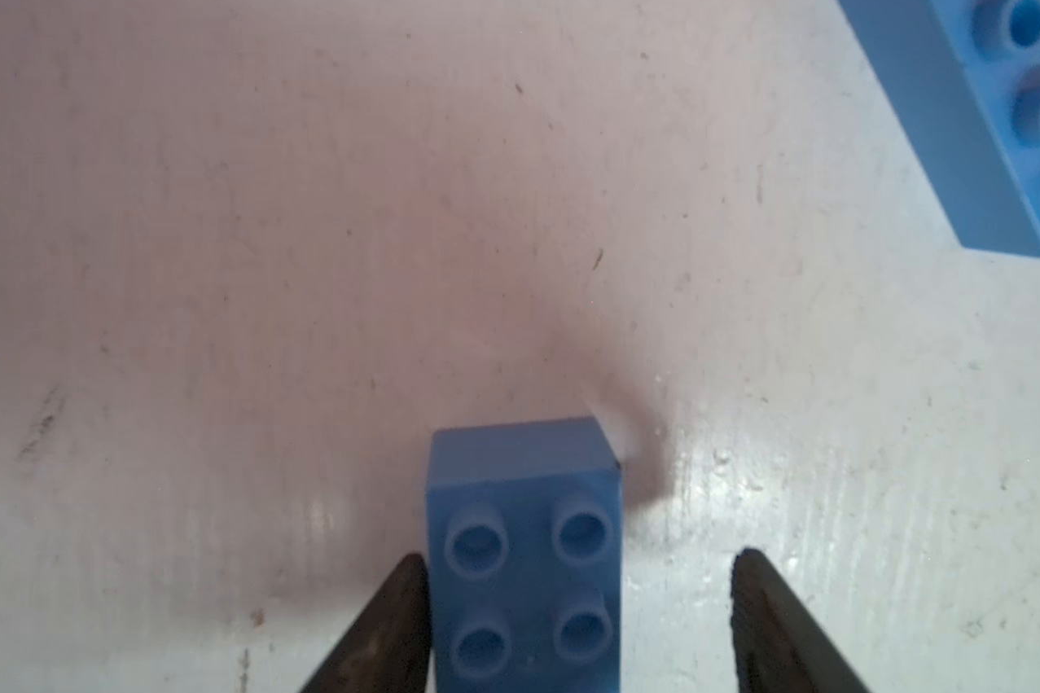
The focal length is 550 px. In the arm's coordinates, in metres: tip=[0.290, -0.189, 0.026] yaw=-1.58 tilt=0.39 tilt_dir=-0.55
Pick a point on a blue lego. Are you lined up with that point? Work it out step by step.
Blue lego: pixel (521, 483)
Where the gripper would land: (571, 589)
Error right in the picture ≈ -0.009 m
Error up in the picture ≈ 0.023 m
Picture right, in the arm's axes = (cos(yaw), sin(yaw)) = (cos(-1.58), sin(-1.58)) = (-0.009, -1.000)
Picture up, in the arm's axes = (-sin(yaw), cos(yaw)) = (1.000, -0.009)
Move = error right * picture right + error up * picture up = -0.009 * (-0.009, -1.000) + 0.023 * (1.000, -0.009) = (0.023, 0.009) m
Goal = tip + move = (0.290, -0.189) + (0.023, 0.009) = (0.313, -0.180) m
Length of the move = sqrt(0.023^2 + 0.009^2) = 0.025 m
Lined up (within 0.02 m)? 0.025 >= 0.02, so no
